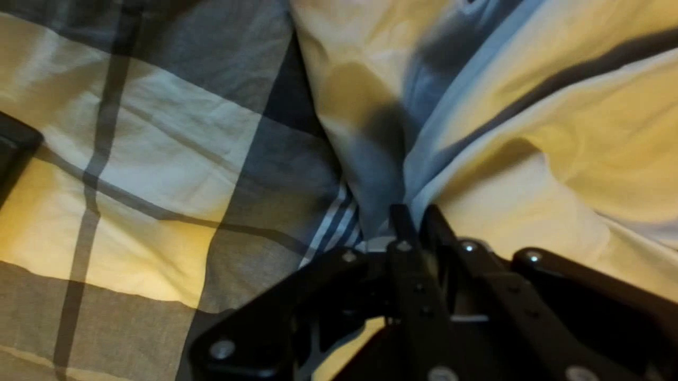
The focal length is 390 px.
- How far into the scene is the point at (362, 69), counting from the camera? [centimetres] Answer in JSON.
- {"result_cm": 19.9}
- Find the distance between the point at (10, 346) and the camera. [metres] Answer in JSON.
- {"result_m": 0.272}
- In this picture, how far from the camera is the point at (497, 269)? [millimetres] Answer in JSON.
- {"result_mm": 115}
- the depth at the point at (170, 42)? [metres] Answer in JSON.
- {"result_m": 0.197}
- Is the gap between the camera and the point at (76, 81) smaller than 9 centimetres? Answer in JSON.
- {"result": false}
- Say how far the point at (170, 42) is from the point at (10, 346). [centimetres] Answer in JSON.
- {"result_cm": 24.6}
